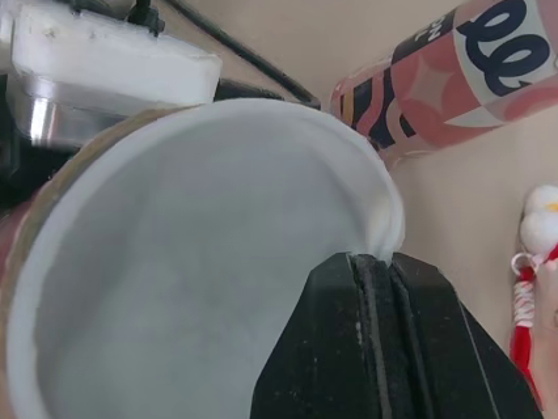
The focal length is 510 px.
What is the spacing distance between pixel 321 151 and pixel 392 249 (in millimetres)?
24

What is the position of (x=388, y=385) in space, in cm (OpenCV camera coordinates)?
(1.3, 2.1, 6.0)

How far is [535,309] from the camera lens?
39.6 cm

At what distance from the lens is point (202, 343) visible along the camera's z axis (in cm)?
10.4

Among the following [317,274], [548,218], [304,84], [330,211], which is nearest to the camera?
[317,274]

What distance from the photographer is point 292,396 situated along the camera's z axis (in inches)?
2.40

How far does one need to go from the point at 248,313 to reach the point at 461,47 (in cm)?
18.7

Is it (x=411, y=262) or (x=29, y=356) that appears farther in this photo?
(x=411, y=262)

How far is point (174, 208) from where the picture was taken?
96 mm

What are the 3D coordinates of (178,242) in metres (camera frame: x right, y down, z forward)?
(-0.019, 0.006, 0.101)

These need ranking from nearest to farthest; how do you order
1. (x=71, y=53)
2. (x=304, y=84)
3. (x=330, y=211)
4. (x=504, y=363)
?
(x=504, y=363) < (x=330, y=211) < (x=71, y=53) < (x=304, y=84)

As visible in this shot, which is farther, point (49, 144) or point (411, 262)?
point (49, 144)

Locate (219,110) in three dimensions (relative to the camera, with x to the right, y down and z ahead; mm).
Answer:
(-9, -15, 81)

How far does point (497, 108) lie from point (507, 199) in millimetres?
190

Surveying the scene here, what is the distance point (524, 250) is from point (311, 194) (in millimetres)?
357

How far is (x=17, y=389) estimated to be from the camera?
0.229 feet

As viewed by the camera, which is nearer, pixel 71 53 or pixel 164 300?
pixel 164 300

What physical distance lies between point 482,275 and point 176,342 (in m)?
0.318

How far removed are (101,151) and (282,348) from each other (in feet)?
0.128

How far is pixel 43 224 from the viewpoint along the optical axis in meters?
0.073

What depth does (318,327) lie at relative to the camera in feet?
0.218

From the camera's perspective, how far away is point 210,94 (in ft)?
0.479

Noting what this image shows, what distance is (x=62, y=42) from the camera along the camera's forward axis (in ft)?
0.421
